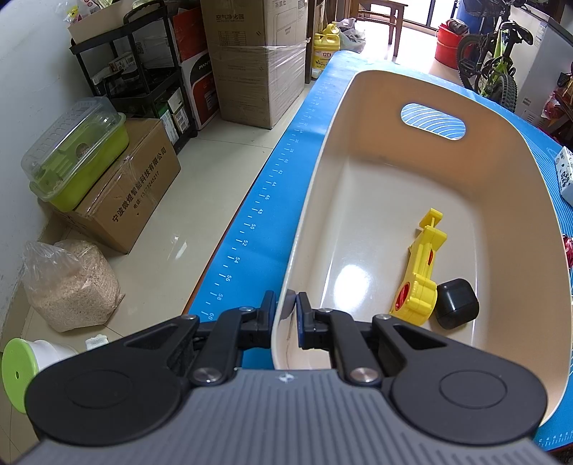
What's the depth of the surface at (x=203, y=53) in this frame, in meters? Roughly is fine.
~0.77 m.
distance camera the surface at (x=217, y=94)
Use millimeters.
~932 mm.
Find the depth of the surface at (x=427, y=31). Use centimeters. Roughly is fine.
~188 cm.
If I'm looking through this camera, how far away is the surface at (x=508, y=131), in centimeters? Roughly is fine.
~19 cm.
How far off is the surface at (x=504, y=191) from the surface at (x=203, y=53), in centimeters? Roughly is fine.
~99 cm.
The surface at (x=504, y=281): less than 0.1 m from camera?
No.
